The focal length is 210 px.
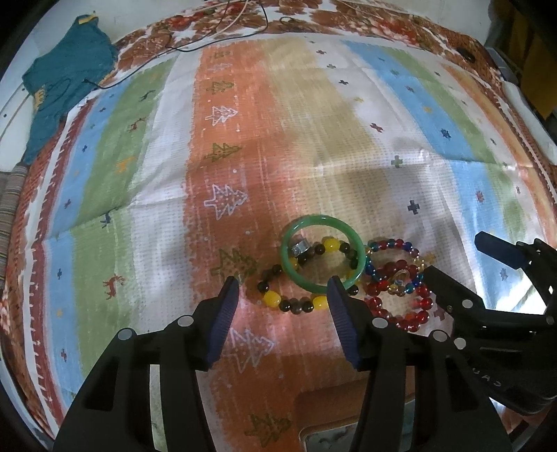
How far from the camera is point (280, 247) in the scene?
0.187 meters

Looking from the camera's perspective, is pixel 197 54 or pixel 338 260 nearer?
pixel 338 260

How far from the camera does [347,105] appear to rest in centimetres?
24.8

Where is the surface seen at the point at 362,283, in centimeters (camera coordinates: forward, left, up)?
(17.5, -7.1, -4.8)

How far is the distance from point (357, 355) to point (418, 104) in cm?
38.3

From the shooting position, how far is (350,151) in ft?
0.716

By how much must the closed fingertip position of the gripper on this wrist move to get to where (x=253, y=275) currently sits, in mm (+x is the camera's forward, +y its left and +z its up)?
(47, 24, -4)

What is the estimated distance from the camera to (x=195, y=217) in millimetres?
193

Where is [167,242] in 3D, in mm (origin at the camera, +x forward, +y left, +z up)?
(183, 109, -13)

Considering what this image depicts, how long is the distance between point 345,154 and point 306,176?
5.4 centimetres

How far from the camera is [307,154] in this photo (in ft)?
0.714

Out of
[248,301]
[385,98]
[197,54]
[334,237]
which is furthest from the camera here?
[197,54]

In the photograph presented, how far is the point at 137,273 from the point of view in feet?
0.566

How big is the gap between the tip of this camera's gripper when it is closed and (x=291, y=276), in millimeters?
35

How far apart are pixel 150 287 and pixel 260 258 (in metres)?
0.110

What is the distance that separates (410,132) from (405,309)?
0.228 meters

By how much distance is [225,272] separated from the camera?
17.6 centimetres

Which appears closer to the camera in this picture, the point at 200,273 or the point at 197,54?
the point at 200,273

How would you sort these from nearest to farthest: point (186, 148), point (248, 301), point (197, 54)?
1. point (248, 301)
2. point (186, 148)
3. point (197, 54)

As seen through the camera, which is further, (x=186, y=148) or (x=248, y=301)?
(x=186, y=148)

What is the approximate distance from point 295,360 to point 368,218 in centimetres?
14.6

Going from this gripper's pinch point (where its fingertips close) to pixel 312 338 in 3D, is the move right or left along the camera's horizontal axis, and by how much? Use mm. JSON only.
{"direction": "right", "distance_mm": 26}

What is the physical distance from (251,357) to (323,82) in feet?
1.181

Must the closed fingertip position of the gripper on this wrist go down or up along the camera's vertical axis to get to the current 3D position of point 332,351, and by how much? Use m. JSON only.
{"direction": "down", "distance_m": 0.068}

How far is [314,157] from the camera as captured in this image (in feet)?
0.709

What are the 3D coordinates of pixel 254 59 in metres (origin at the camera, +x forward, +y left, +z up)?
(0.292, 0.049, 0.304)

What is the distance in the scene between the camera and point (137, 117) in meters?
0.251
